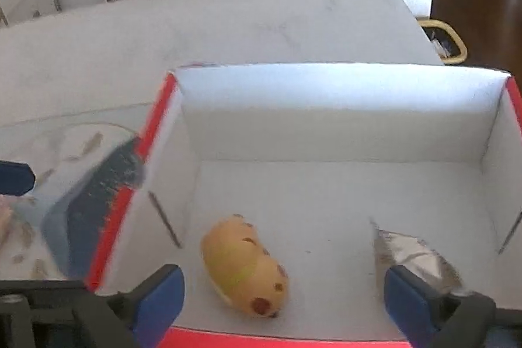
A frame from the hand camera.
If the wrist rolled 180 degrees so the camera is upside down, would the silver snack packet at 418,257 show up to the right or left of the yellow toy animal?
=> left
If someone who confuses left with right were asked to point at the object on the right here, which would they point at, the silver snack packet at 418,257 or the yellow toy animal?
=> the yellow toy animal
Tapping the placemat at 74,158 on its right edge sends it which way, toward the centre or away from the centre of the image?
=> away from the centre
